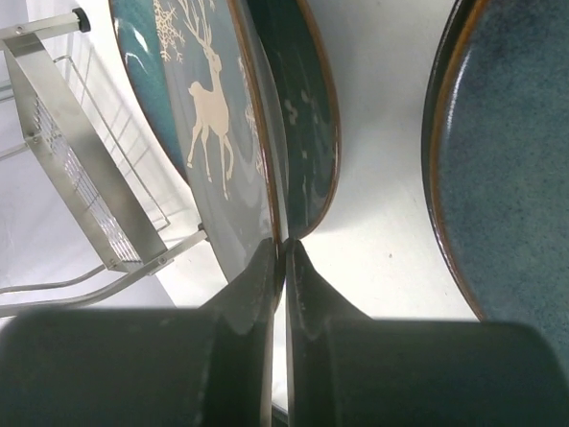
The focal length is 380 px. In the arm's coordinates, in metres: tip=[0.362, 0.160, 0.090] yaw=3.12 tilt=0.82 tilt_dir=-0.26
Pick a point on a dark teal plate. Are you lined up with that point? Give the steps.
Dark teal plate: at (507, 124)
Going straight down, the gripper lands at: (391, 167)
Error right in the image ≈ 0.049 m
Error up in the image ≈ 0.055 m
Image right, in the arm's axes = (cos(yaw), sin(yaw)) = (cos(3.12), sin(3.12)) = (-1.000, 0.022)
Image up, in the arm's axes = (-sin(yaw), cos(yaw)) = (-0.022, -1.000)
Move = error right · image right + error up · image up = 0.049 · (-1.000, 0.022) + 0.055 · (-0.022, -1.000) = (-0.050, -0.054) m
New position = tip + move = (0.362, 0.160) + (-0.050, -0.054) = (0.312, 0.106) m
Length of the move = √((-0.050)² + (-0.054)²) = 0.074 m
Lined up (within 0.02 m)? 0.074 ≥ 0.02, so no
